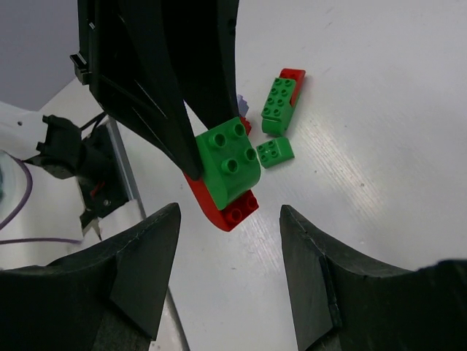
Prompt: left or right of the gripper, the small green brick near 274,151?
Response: Right

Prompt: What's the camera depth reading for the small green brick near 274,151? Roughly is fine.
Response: Approx. 41cm

